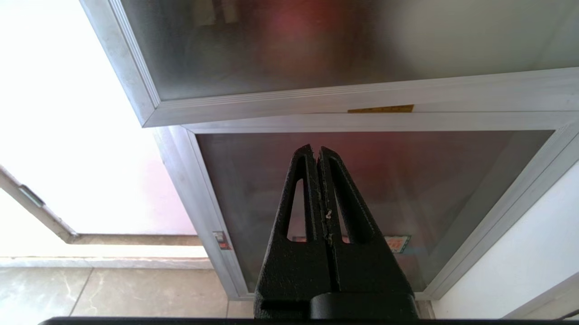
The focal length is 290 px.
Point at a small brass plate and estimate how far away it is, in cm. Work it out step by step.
Position in the image: (381, 109)
Edge pixels: (350, 113), (413, 108)
Apparent size = sqrt((413 - 350)^2 + (113 - 108)^2) = 63 px
Physical size: about 8.8 cm
Depth = focal length * physical size / apparent size = 290 * 8.8 / 63 = 40.5 cm
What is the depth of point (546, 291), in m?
0.554
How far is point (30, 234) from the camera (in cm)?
110.4
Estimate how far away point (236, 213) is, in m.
0.616
